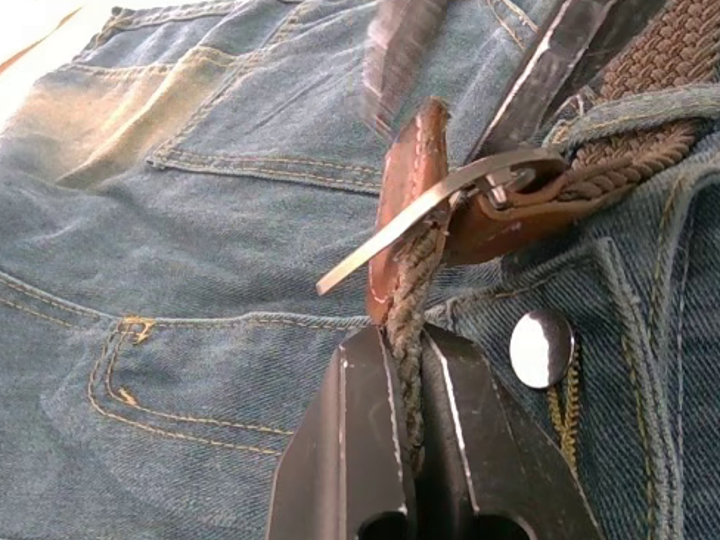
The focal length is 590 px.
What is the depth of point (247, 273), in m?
0.19
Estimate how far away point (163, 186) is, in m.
0.26
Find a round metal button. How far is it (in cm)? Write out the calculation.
Position in the image: (545, 338)
Edge pixels: (542, 309), (542, 388)
Size in pixels = 388 − 309 = 79 px
Actual size ≈ 1.6 cm
Distance from the camera = focal length × actual size / size in pixels = 590 × 1.6 / 79 = 11.9 cm
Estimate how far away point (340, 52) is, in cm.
27.4
